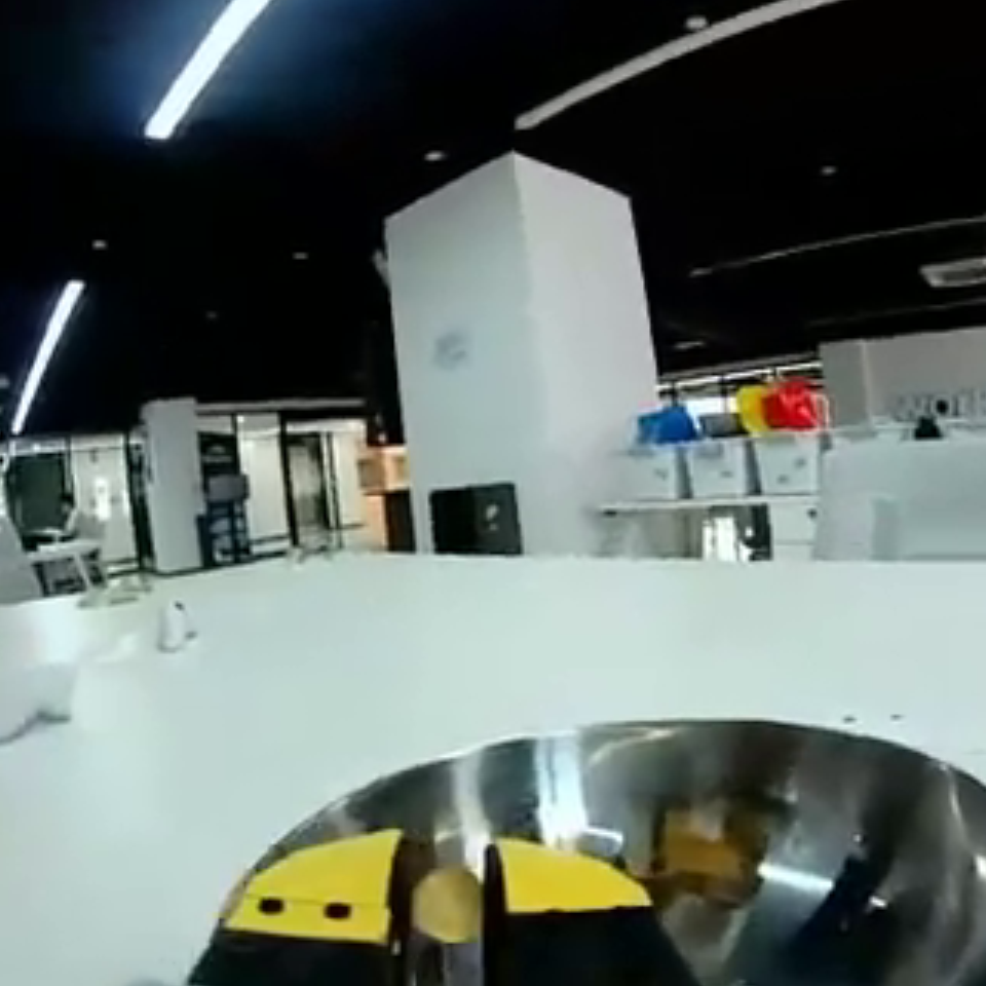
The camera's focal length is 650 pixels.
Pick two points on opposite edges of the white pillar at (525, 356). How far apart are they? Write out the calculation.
Actual size ≈ 144.7 cm
Opposite edges: (398, 370), (652, 343)
Apparent size = √((652 - 398)² + (370 - 343)²) = 255 px
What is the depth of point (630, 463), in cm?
278.7
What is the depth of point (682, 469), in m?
2.542
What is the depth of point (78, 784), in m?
0.390
